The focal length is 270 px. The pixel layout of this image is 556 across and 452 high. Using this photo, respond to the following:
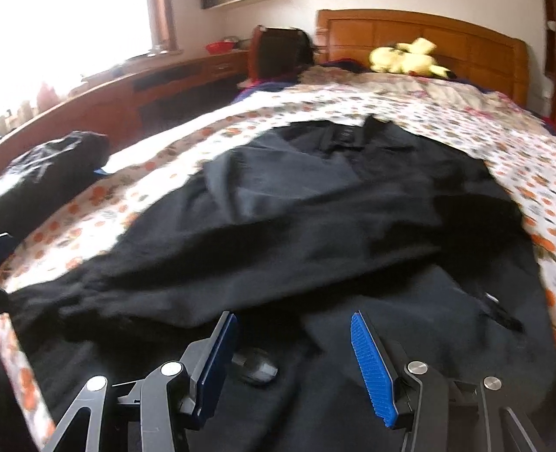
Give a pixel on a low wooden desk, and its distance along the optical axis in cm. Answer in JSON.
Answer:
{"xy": [157, 88], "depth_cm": 119.2}

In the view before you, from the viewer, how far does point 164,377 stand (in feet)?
0.21

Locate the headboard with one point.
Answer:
(468, 36)

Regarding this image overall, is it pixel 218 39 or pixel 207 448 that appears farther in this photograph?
pixel 218 39

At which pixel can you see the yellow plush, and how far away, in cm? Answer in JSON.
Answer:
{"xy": [409, 60], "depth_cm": 120.3}

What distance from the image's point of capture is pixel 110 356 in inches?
6.22

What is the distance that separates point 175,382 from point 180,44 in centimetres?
222.2

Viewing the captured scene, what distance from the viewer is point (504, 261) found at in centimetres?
19.2

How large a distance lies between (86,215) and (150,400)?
0.43m

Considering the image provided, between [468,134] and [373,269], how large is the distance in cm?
63.3

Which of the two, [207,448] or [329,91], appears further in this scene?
[329,91]

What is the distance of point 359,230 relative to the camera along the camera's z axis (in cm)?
20.4

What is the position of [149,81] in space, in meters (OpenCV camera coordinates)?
(-0.681, -0.768, 1.137)

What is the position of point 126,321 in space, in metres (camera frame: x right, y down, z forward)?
(-0.118, 0.070, 0.172)

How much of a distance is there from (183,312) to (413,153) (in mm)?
406

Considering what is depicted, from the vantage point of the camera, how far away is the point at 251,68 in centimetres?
117.3

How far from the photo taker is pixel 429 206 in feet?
0.69

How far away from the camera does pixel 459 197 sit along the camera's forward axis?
0.704 ft

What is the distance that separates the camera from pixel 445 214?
206mm

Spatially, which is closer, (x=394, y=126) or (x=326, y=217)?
(x=326, y=217)
